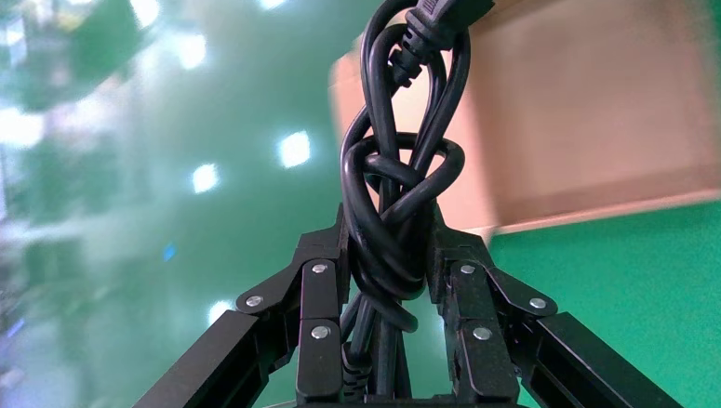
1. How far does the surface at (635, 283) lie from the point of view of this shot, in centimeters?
35.8 cm
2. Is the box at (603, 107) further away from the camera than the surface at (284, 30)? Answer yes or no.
no
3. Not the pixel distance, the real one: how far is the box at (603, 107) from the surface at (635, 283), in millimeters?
163 mm
